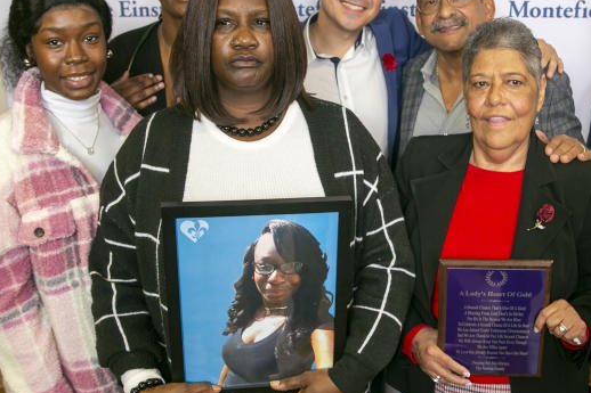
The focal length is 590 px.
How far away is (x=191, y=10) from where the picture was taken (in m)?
1.45

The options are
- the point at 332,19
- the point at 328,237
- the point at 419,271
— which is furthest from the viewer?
the point at 332,19

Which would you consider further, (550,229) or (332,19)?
(332,19)

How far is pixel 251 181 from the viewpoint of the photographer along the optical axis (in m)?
1.51

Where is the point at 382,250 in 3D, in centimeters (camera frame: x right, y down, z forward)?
(24, 15, 162)

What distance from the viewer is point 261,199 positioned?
1431mm

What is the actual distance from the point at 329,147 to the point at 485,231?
54 centimetres

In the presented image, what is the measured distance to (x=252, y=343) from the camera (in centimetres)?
154

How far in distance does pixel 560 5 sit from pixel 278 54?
1.84 meters

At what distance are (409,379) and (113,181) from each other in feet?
3.60

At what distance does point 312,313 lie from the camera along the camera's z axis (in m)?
1.53

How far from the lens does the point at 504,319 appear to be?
5.22ft

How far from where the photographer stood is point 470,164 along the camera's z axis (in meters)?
1.76

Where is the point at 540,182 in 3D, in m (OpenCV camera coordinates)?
(0.72, -0.04, 1.66)

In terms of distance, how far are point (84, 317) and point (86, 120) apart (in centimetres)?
66

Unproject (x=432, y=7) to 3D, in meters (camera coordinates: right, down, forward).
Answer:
(0.54, -0.74, 2.22)

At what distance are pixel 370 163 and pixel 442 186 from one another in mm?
287

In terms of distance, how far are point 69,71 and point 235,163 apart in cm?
78

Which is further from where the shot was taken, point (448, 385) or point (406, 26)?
point (406, 26)

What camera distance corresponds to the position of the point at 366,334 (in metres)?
1.62

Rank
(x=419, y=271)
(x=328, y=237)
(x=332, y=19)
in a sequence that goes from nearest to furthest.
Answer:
(x=328, y=237), (x=419, y=271), (x=332, y=19)

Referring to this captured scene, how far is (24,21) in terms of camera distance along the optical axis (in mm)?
1967

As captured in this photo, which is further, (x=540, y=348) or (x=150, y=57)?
(x=150, y=57)
